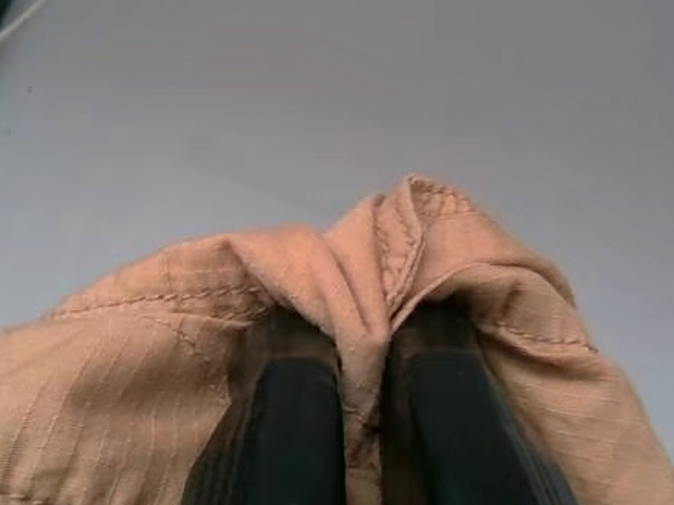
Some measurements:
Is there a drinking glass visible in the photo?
No, there is no drinking glass visible in the photo.

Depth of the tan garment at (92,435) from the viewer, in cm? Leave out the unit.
7.5

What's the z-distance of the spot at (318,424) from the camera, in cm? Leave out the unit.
6.4

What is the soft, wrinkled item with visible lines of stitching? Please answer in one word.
Fabric

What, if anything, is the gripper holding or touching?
A fold of tan fabric

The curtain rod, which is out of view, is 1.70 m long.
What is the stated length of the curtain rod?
The stated length of the curtain rod is 1.70 m.

